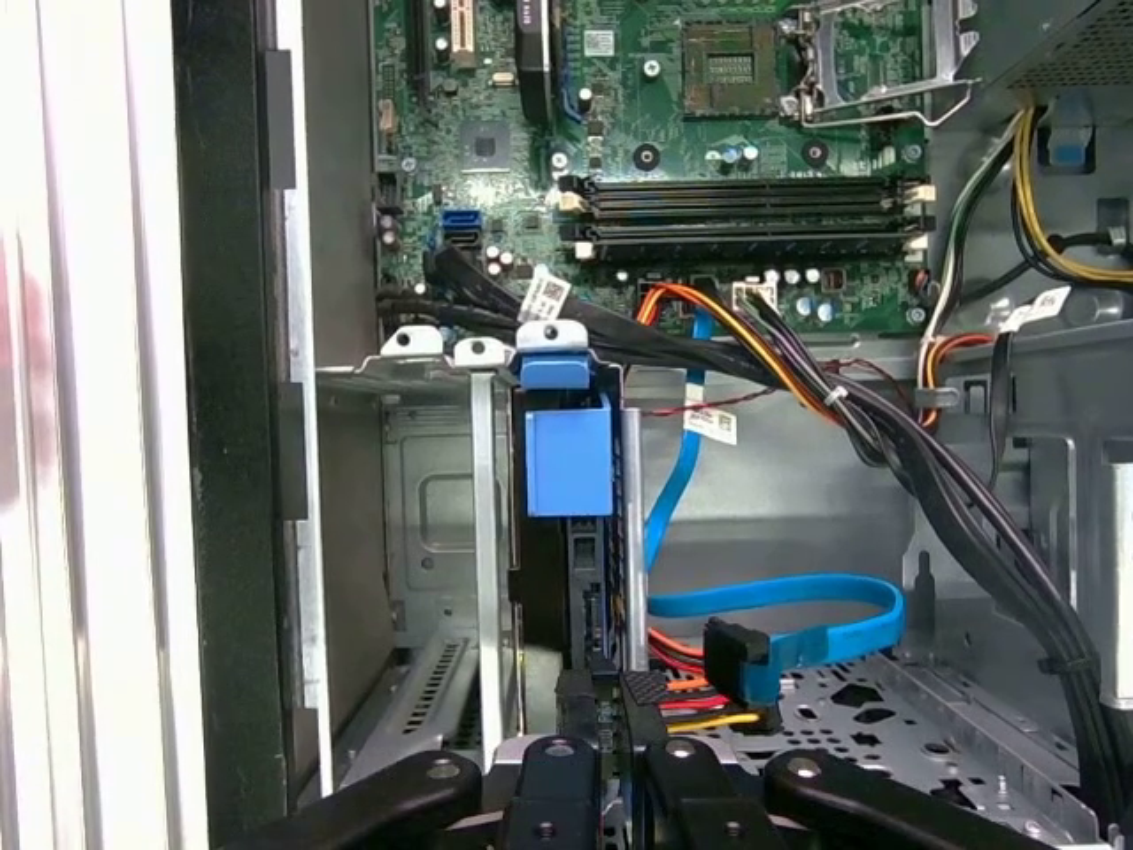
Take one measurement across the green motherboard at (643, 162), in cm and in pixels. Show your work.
Actual size ~ 24.6 cm
Edge pixels: (376, 156), (926, 169)
Size in pixels = sqrt((926 - 376)**2 + (169 - 156)**2) = 550 px
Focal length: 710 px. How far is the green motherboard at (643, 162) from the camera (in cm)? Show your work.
Depth = focal length * actual size / size in pixels = 710 * 24.6 / 550 = 31.8 cm
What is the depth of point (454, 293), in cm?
26.7
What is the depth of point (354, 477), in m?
0.273
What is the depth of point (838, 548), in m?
0.333
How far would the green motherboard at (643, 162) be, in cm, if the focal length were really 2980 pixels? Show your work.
Depth = focal length * actual size / size in pixels = 2980 * 24.6 / 550 = 133.3 cm
